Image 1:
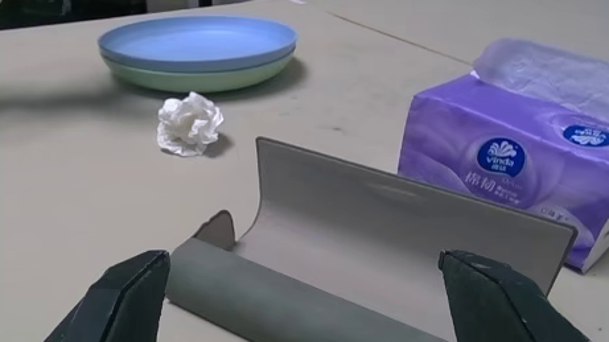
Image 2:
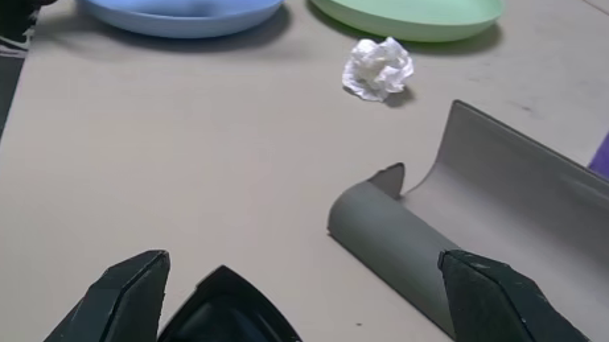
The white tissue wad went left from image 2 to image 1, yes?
yes
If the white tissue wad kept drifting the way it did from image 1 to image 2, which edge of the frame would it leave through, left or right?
right
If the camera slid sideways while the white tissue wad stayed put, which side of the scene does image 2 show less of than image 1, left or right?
right
